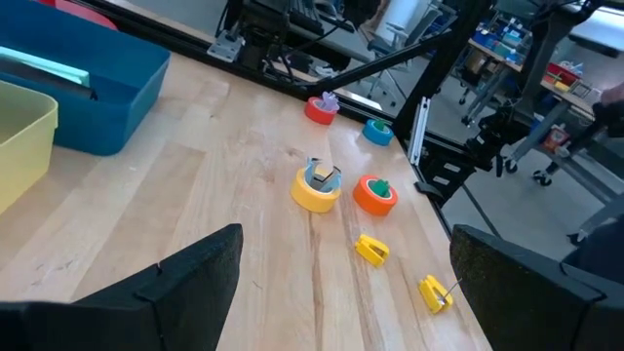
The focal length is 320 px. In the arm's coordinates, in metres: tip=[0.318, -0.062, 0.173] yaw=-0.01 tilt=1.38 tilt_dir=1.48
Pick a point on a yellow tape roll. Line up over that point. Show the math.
Yellow tape roll: pixel (317, 201)
Where the gripper would land: below the picture
Gap right in the picture ~ 0.055 m
Gap up in the picture ~ 0.235 m
Picture right, in the arm's axes = (cos(yaw), sin(yaw)) = (cos(-0.01), sin(-0.01)) = (1.000, -0.010)
Picture up, in the arm's axes = (-sin(yaw), cos(yaw)) = (0.010, 1.000)
Move = gap right * picture right + gap up * picture up = 0.055 * (1.000, -0.010) + 0.235 * (0.010, 1.000) = (0.057, 0.234) m
Goal = tip + move = (0.318, -0.062) + (0.057, 0.234) = (0.375, 0.172) m
Length of the move = sqrt(0.057**2 + 0.234**2) = 0.241 m
Lined up already (within 0.02 m)? 0.241 >= 0.02, so no
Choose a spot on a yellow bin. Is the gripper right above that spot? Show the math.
Yellow bin: pixel (29, 131)
Where the gripper would land: below the picture
Gap right in the picture ~ -0.198 m
Gap up in the picture ~ 0.134 m
Picture right, in the arm's axes = (cos(yaw), sin(yaw)) = (cos(-0.01), sin(-0.01)) = (1.000, -0.010)
Picture up, in the arm's axes = (-sin(yaw), cos(yaw)) = (0.010, 1.000)
Move = gap right * picture right + gap up * picture up = -0.198 * (1.000, -0.010) + 0.134 * (0.010, 1.000) = (-0.197, 0.136) m
Goal = tip + move = (0.318, -0.062) + (-0.197, 0.136) = (0.121, 0.074) m
Length of the move = sqrt((-0.197)**2 + 0.136**2) = 0.239 m
Lined up (within 0.02 m)? 0.239 >= 0.02, so no
